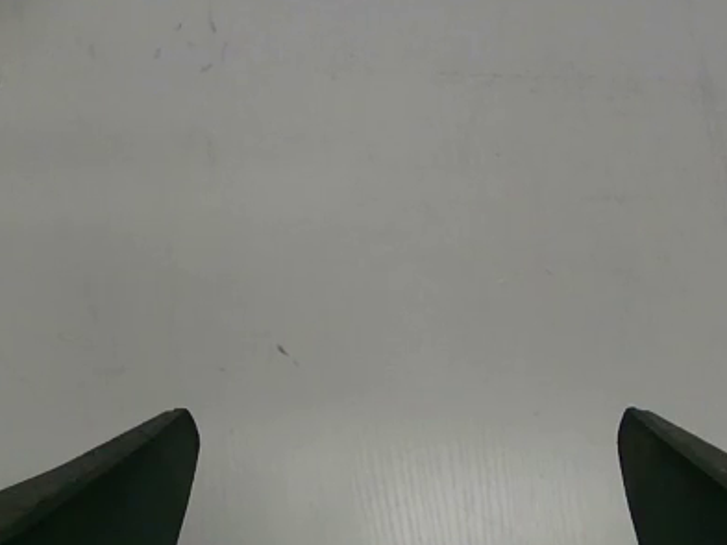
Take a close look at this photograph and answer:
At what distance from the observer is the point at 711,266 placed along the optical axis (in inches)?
17.64

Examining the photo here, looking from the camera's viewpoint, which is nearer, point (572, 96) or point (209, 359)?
point (209, 359)

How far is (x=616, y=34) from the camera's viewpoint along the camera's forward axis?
500mm

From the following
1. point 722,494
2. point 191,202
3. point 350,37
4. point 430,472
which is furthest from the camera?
point 350,37

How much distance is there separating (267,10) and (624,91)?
236 millimetres

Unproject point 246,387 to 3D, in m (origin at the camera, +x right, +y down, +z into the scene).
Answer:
(-0.061, 0.061, 0.387)

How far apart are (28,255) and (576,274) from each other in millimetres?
308

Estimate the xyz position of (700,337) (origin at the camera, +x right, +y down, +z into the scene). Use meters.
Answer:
(0.207, 0.040, 0.431)

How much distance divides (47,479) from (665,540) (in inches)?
3.86

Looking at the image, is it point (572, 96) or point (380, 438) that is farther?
point (572, 96)

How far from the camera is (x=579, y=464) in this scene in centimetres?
39.4

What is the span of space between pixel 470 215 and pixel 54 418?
254mm

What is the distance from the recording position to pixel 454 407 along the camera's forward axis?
39.6 cm

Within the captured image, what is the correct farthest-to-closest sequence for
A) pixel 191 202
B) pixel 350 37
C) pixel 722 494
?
pixel 350 37
pixel 191 202
pixel 722 494

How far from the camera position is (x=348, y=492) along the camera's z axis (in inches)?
14.75

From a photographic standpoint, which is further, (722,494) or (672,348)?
(672,348)

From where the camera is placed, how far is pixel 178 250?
40.8 cm

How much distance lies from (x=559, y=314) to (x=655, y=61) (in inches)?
7.97

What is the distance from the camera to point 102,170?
41.9cm

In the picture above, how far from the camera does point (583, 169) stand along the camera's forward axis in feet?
1.506

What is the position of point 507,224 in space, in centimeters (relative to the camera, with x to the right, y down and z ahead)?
(8.8, -2.8, 43.9)

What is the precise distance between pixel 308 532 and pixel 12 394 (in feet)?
0.542

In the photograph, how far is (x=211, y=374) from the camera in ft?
1.270
